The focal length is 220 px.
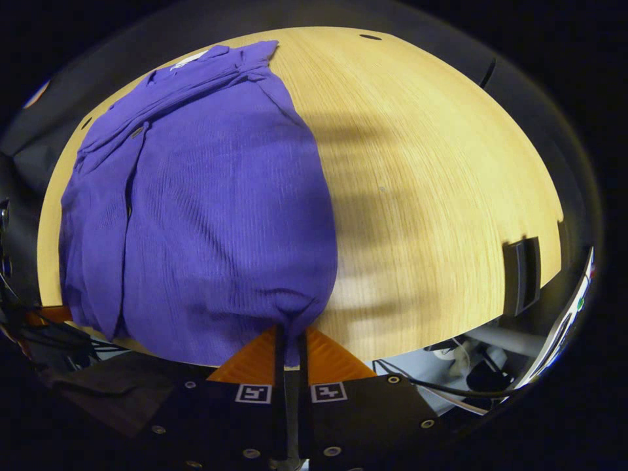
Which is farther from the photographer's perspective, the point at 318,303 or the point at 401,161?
the point at 401,161

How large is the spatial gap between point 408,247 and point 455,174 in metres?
0.09

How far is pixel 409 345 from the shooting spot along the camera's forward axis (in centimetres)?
12.7

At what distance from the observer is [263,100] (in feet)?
0.53

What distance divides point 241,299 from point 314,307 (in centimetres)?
4.9

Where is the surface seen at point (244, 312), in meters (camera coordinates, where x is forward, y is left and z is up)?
(0.124, 0.044, -0.057)

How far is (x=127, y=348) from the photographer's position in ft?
0.41

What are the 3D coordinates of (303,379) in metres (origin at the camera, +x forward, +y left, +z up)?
(0.076, 0.002, -0.075)

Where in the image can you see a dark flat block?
(521, 275)

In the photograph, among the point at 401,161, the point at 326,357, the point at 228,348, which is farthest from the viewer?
the point at 401,161

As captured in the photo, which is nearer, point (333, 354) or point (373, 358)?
point (333, 354)

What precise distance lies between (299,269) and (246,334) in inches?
2.53

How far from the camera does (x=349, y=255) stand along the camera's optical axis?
0.14 metres

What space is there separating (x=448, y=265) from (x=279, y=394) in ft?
0.47

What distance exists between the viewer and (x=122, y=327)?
0.382 feet

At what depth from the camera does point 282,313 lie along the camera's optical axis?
0.13 metres

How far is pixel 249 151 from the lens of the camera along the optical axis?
0.15 metres

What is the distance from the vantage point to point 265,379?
7.4cm
